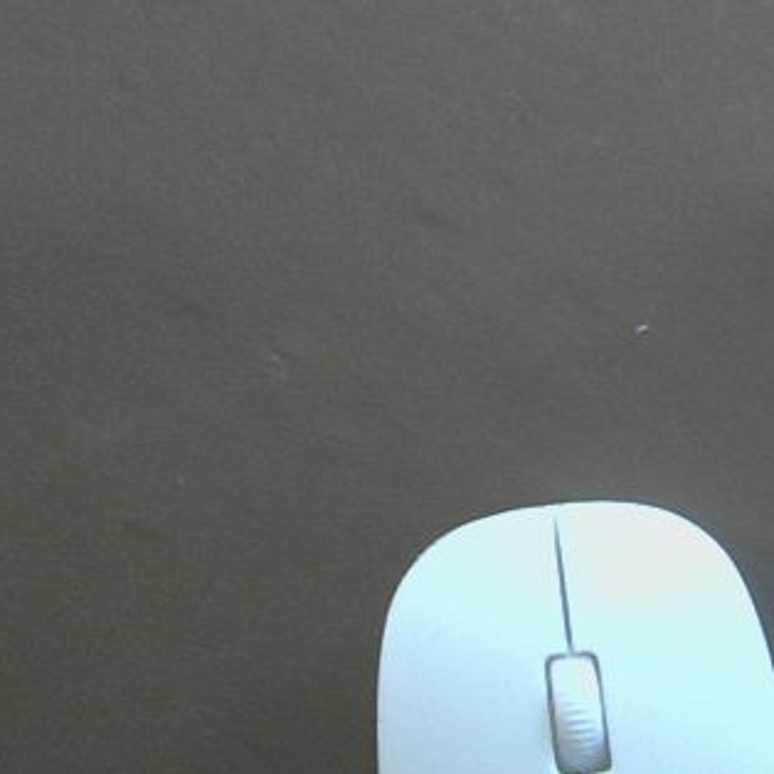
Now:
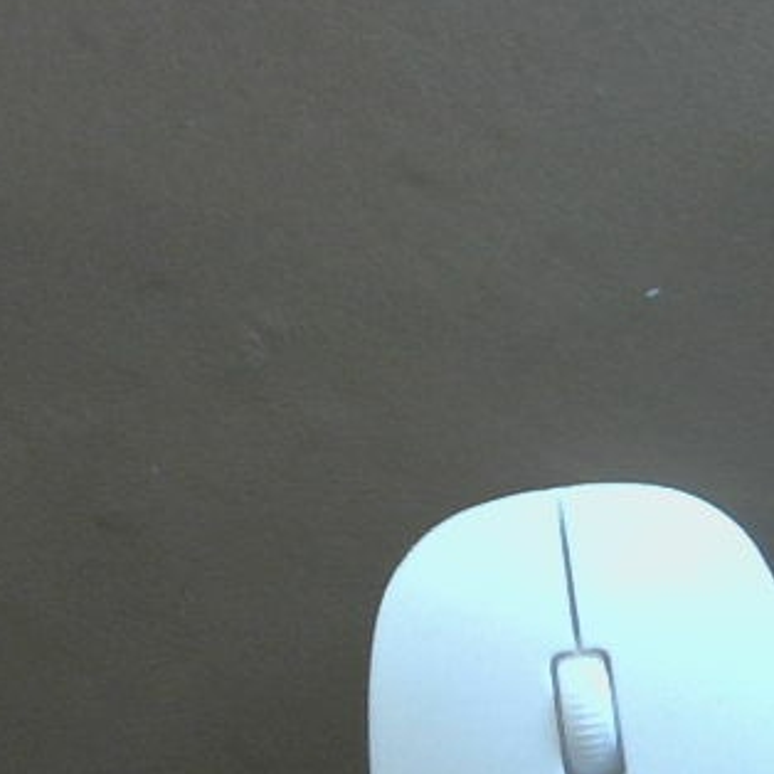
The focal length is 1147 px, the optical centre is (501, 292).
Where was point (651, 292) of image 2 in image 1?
[641, 327]
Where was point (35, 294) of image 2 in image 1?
[72, 316]
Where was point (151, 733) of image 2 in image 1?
[169, 726]
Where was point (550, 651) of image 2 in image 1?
[544, 654]
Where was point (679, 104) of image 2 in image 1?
[669, 157]
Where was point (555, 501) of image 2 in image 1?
[551, 517]
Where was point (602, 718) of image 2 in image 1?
[591, 715]
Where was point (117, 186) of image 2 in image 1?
[151, 218]
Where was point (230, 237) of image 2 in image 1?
[255, 268]
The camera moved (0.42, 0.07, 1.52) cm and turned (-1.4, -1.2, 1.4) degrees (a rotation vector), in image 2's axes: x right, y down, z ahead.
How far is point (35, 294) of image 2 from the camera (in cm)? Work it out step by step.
In image 1: (72, 316)
Lens distortion: small
With the camera's turn undone = (72, 316) rotated by (1.4, 1.2, -1.4) degrees = (100, 298)
Disparity in x = 100 - 35 = 65 px
Pixels from centre = 100 - 501 = -401 px
Depth = (focal length * move right - pixels from centre * move ahead) / disparity = (1147 * 0.42 - (-401) * 1.52) / 65 = (481.74 - (-609.52)) / 65 = 1091.26 / 65 = 16.8 cm
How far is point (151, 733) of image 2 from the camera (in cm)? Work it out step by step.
In image 1: (169, 726)
Lens distortion: small
With the camera's turn undone = (169, 726) rotated by (1.4, 1.2, -1.4) degrees = (208, 699)
Disparity in x = 208 - 151 = 57 px
Pixels from centre = 208 - 501 = -293 px
Depth = (focal length * move right - pixels from centre * move ahead) / disparity = (1147 * 0.42 - (-293) * 1.52) / 57 = (481.74 - (-445.36)) / 57 = 927.1 / 57 = 16.3 cm
